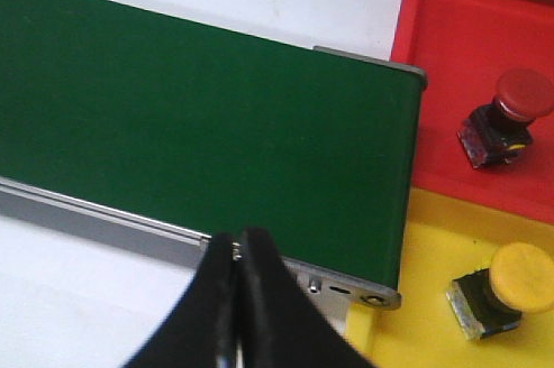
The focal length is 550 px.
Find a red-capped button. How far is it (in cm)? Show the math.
Position in the image: (527, 97)
Edge pixels: (499, 102), (552, 83)
Apparent span = √((552 - 499)² + (102 - 83)²) = 56 px
Real span ≈ 3.8 cm
Distance from the camera = focal length × real span / apparent span = 550 × 3.8 / 56 = 37.3 cm
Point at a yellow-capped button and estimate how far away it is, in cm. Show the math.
Position in the image: (525, 277)
Edge pixels: (526, 244), (526, 312)
Apparent span = 312 - 244 = 68 px
Real span ≈ 3.6 cm
Distance from the camera = focal length × real span / apparent span = 550 × 3.6 / 68 = 29.1 cm
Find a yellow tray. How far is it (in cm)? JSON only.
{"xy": [545, 361], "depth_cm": 34.7}
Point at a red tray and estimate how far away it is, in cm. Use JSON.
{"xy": [484, 12], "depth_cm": 49.7}
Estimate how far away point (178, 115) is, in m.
0.352
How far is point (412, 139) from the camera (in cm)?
35.0
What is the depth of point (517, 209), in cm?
36.7
